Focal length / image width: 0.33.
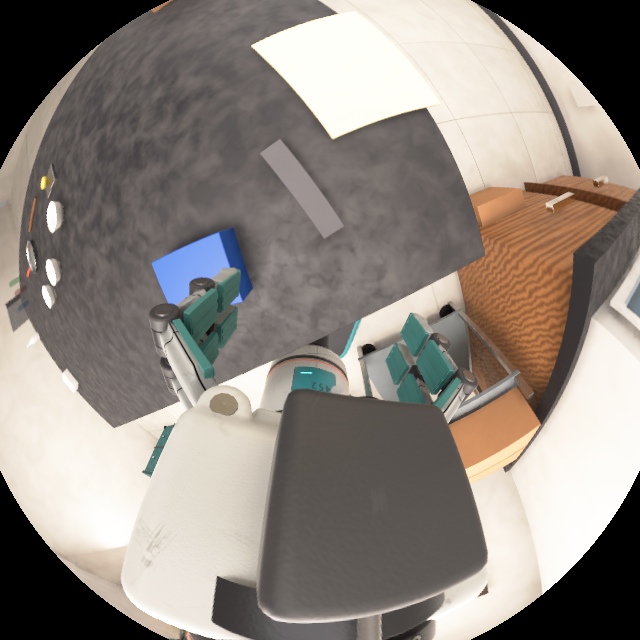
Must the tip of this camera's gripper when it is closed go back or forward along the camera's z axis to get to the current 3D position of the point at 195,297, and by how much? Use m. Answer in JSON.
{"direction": "back", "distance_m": 0.060}

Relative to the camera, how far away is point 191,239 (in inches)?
13.05

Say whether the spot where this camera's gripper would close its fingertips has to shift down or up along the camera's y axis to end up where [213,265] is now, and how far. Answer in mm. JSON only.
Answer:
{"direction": "up", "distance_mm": 86}

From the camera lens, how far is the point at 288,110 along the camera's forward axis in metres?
0.22

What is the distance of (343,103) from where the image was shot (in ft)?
0.68

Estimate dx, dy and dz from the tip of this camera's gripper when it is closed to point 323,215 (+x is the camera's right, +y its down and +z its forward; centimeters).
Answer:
(0.5, -16.2, 15.4)

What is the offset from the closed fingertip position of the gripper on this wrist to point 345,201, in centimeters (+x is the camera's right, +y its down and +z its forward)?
(4.0, -19.0, 15.4)

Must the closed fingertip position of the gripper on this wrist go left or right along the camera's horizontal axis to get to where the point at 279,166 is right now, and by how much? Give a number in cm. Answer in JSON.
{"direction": "left", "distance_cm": 6.3}

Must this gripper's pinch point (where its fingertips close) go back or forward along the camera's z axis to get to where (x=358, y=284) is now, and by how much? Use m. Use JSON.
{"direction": "forward", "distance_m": 0.227}

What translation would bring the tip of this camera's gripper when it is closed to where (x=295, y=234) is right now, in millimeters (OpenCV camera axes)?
(-41, -142, 183)

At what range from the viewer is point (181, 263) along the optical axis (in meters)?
0.29

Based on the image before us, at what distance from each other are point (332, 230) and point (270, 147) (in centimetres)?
17.1

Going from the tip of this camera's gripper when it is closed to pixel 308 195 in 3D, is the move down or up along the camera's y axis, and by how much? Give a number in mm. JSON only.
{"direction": "up", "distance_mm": 190}

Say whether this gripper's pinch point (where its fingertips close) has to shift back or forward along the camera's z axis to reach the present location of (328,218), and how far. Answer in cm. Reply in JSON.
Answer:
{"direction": "forward", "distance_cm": 15.6}

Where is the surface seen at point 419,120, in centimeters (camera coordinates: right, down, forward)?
(16.7, -33.5, 21.7)

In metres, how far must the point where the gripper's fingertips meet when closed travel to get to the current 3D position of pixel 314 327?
0.28

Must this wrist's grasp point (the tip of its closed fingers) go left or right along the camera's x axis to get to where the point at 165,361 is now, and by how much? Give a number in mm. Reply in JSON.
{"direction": "left", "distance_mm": 76}

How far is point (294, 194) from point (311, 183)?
0.103 feet

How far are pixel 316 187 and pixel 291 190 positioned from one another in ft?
0.13

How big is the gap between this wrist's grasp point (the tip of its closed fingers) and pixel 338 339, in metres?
0.98
